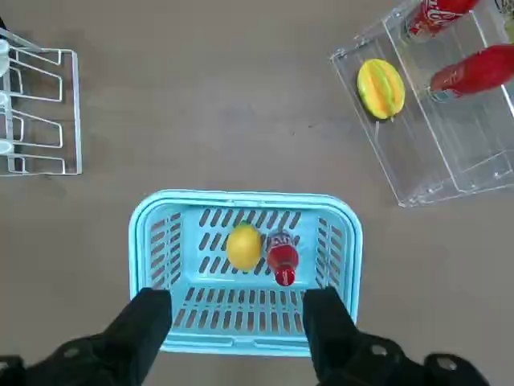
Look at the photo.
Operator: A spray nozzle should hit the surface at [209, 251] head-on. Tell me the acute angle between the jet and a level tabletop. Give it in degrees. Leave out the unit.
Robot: 89
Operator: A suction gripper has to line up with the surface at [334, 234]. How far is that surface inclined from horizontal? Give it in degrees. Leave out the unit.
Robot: 84
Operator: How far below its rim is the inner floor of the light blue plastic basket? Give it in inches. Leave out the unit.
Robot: 7.1
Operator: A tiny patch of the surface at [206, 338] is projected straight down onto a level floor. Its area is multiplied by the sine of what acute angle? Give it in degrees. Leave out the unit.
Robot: 16
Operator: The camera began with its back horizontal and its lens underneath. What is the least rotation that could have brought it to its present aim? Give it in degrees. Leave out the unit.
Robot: 6
